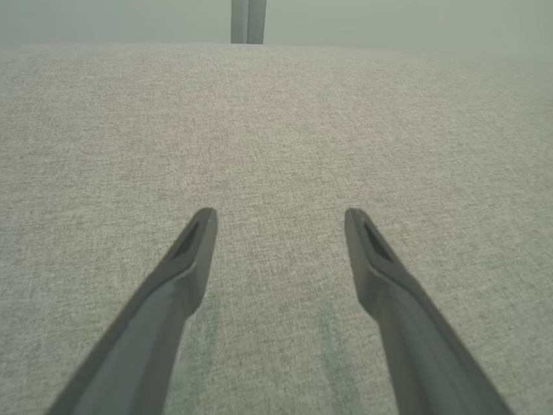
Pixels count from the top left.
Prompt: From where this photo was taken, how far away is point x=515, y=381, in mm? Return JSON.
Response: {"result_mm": 126}

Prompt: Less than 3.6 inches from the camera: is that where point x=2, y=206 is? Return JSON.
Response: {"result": false}

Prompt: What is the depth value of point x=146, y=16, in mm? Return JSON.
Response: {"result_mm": 516}

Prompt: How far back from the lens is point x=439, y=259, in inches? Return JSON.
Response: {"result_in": 6.2}

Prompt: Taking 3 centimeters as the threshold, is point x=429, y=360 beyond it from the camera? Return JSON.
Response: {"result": true}

